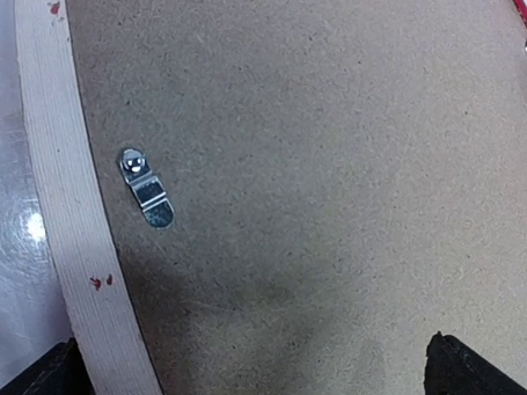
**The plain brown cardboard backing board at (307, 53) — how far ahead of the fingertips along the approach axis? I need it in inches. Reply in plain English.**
Approximately 4 inches.

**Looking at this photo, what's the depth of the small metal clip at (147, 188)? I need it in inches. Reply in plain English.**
5 inches from the camera.

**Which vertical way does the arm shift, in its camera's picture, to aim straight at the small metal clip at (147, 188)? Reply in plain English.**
In the picture, up.

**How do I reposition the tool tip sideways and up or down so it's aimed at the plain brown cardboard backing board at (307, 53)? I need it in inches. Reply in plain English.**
Shift 1 inch to the right and 2 inches up.

